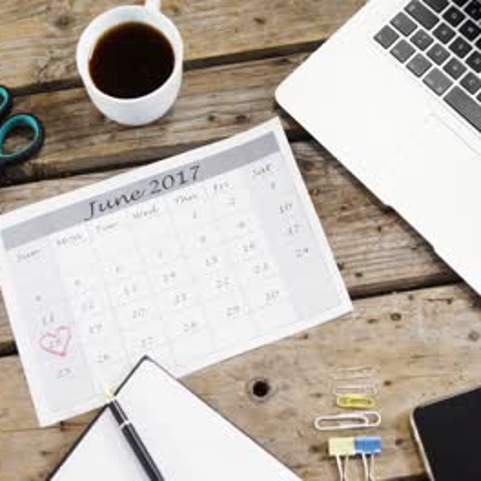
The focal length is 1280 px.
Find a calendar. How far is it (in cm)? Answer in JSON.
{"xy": [164, 268], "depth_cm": 105.9}
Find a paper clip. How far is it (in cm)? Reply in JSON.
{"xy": [348, 421], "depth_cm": 102.5}
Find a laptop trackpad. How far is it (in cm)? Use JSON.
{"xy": [452, 186], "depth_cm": 104.4}
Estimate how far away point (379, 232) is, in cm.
106.3
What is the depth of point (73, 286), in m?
1.057
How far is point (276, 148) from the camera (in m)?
1.083
